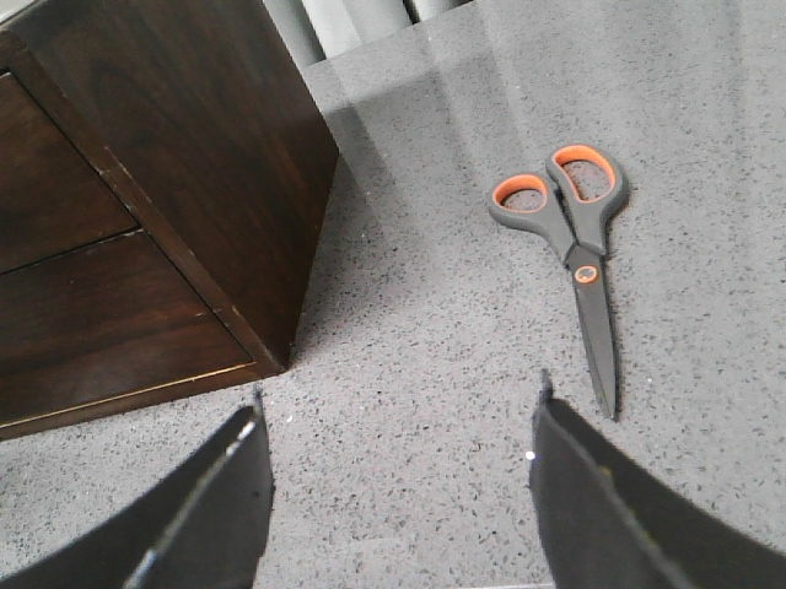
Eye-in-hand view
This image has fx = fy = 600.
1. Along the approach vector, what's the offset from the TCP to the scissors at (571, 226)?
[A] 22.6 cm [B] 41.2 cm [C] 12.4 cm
A
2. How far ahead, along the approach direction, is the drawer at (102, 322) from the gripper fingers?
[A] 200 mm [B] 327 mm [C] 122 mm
A
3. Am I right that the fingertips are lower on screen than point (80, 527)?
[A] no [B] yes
A
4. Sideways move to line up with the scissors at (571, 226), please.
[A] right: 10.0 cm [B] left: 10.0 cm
A
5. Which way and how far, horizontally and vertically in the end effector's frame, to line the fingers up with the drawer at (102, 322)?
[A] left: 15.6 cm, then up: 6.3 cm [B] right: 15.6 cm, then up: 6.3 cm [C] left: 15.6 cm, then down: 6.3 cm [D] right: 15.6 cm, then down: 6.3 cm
C
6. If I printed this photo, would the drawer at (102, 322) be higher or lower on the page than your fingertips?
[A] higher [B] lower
A
